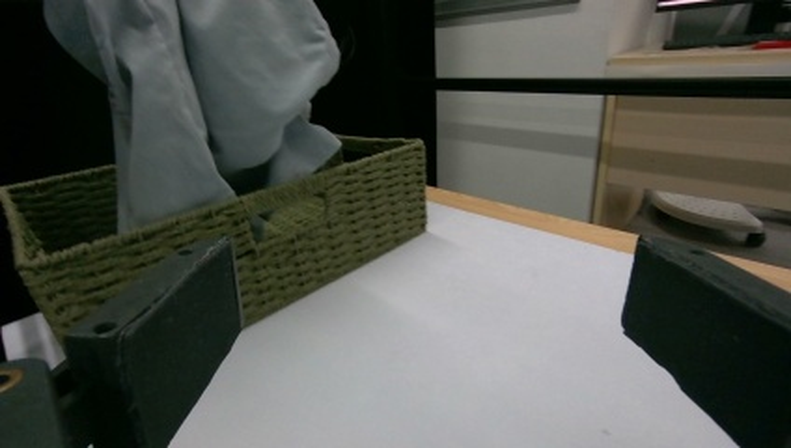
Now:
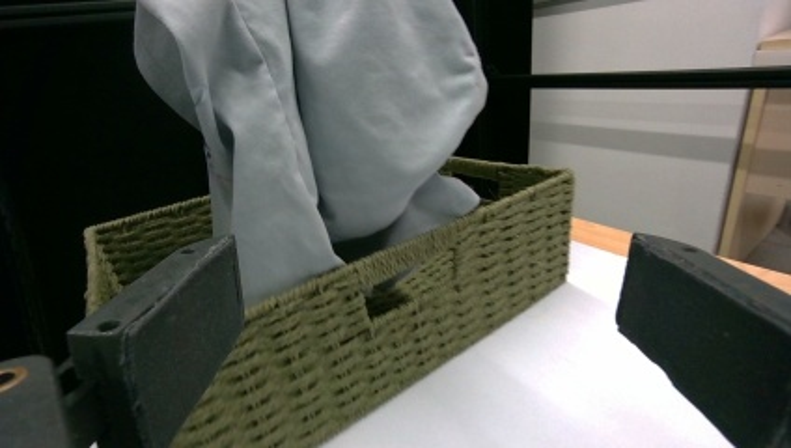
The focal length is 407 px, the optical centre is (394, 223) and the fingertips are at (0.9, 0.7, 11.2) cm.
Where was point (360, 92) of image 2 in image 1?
[234, 50]
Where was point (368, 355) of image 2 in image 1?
[255, 271]
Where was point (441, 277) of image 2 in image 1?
[314, 214]
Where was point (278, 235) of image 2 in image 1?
[171, 152]
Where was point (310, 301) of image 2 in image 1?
[205, 222]
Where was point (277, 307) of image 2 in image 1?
[177, 223]
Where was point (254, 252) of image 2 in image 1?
[152, 167]
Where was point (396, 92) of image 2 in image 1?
[262, 52]
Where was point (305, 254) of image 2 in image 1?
[195, 171]
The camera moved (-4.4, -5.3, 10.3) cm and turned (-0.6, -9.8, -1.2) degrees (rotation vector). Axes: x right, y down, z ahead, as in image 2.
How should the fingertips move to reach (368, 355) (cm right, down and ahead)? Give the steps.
Match in image 1: (255, 271)
Lens distortion: small
Without the rotation = (255, 271) rotated by (0.6, 9.8, 1.2) degrees = (328, 263)
Parallax in y = 263 − 355 = -92 px
Pixels from centre = 263 − 223 = 40 px
Depth = (focal length × move down − pixels from centre × move ahead) ÷ parallax = (407 × (-5.3) − 40 × 10.3) ÷ (-92) = (-2157.1 − 412) ÷ (-92) = -2569.1 ÷ (-92) = 27.9 cm
Right of the camera = (x − centre x) × depth ÷ focal length = (368 − 394) × 27.9 ÷ 407 = -1.8 cm
Down from the camera = (y − centre y) × depth ÷ focal length = (355 − 223) × 27.9 ÷ 407 = 9.0 cm
Offset = (right, down, depth) − fingertips = (-1.8, 9.0, 27.9) − (0.9, 0.7, 11.2) = (-2.7, 8.3, 16.7) cm
If I closed now, would that point be between the fingertips? no
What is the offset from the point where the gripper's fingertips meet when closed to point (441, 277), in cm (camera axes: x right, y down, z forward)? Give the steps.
Match in image 1: (314, 214)
Lens distortion: small
Without the rotation = (314, 214) rotated by (0.6, 9.8, 1.2) degrees = (385, 209)
Parallax in y = 209 − 277 = -68 px
Pixels from centre = 209 − 223 = -14 px
Depth = (focal length × move down − pixels from centre × move ahead) ÷ parallax = (407 × (-5.3) − (-14) × 10.3) ÷ (-68) = (-2157.1 − (-144.2)) ÷ (-68) = -2012.9 ÷ (-68) = 29.6 cm
Right of the camera = (x − centre x) × depth ÷ focal length = (441 − 394) × 29.6 ÷ 407 = 3.4 cm
Down from the camera = (y − centre y) × depth ÷ focal length = (277 − 223) × 29.6 ÷ 407 = 3.9 cm
Offset = (right, down, depth) − fingertips = (3.4, 3.9, 29.6) − (0.9, 0.7, 11.2) = (2.5, 3.2, 18.4) cm
If I closed now, would that point be between the fingertips? no
